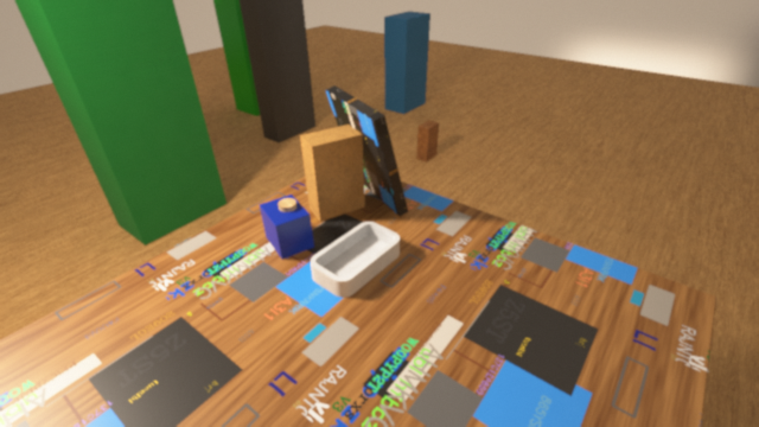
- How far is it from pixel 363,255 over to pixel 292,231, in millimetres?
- ~104 mm
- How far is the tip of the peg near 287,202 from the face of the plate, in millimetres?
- ~8 mm
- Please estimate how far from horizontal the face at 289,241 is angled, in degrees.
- ~90°
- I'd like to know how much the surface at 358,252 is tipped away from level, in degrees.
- ~0°
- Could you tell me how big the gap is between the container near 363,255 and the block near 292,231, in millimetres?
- ~41 mm
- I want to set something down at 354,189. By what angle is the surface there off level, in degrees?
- ~90°
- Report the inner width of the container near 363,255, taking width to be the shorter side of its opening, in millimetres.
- ~55 mm
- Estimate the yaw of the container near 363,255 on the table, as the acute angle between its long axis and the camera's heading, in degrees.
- ~40°
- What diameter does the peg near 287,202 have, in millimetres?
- ~25 mm
